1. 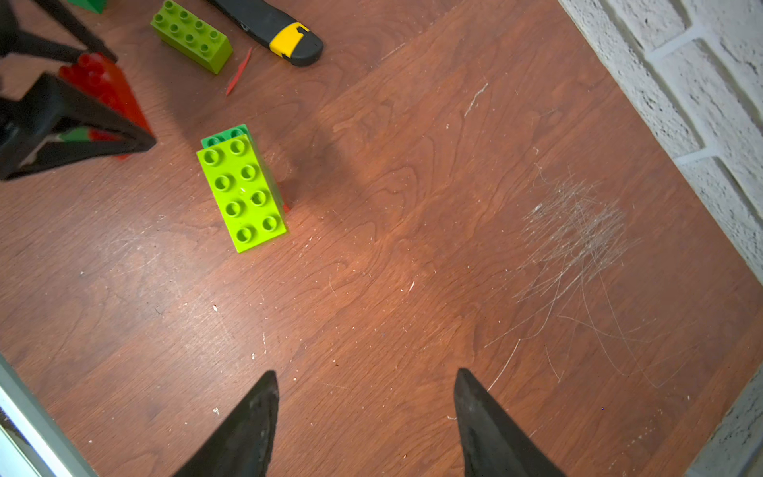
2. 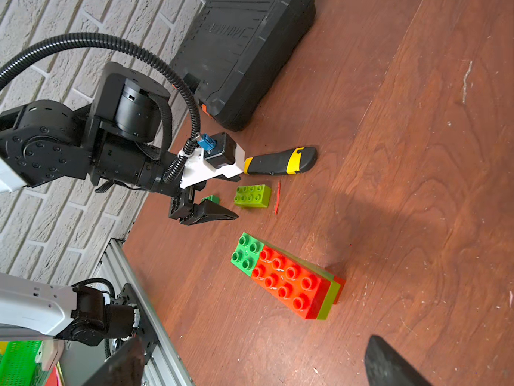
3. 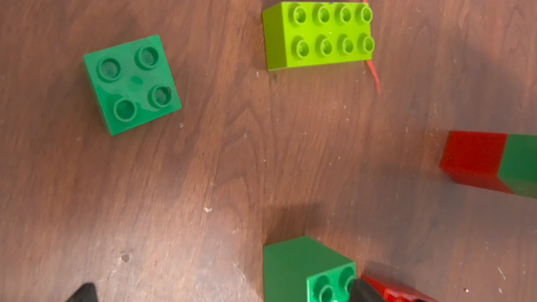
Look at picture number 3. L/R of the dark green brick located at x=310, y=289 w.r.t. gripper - Right.
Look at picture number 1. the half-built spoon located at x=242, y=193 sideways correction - Left: 7.9 centimeters.
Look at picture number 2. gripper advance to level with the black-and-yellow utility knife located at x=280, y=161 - 33.3 centimeters.
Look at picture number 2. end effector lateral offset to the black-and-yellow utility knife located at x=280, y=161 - Right: 3.6 centimeters.
